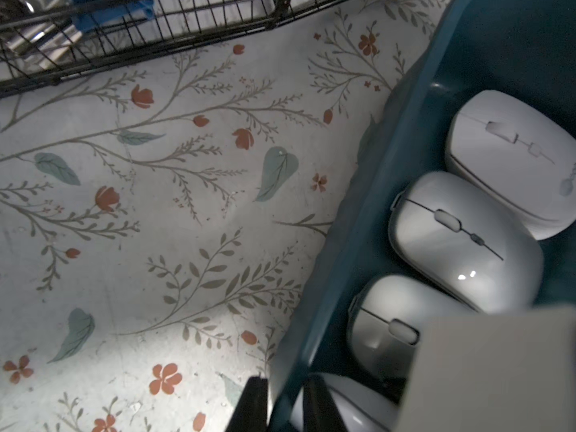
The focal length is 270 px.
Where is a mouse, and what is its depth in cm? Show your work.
Location: (457, 235)
Opposite edges: (399, 193), (537, 294)
Size in pixels = sqrt((537 - 399)**2 + (294 - 193)**2) = 171 px
Physical size ~ 8.3 cm
Distance = focal length * physical size / size in pixels = 270 * 8.3 / 171 = 13.1 cm
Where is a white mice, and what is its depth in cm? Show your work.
Location: (511, 151)
Opposite edges: (492, 197), (552, 120)
Size in pixels = sqrt((552 - 492)**2 + (197 - 120)**2) = 98 px
Physical size ~ 5.6 cm
Distance = focal length * physical size / size in pixels = 270 * 5.6 / 98 = 15.4 cm
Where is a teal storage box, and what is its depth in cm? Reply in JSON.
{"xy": [556, 50], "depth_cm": 13.5}
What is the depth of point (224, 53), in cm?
15.1
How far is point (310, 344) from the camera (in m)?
0.082
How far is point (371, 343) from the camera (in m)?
0.129
